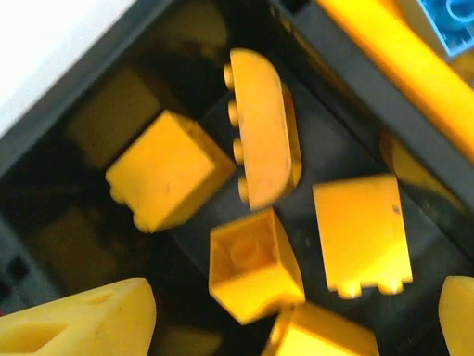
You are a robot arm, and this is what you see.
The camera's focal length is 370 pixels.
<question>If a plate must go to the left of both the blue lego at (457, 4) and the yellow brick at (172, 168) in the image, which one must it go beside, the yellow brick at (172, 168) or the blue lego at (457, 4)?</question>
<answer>The yellow brick.</answer>
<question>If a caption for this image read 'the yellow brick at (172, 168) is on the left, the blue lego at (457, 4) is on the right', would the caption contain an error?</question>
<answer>No.</answer>
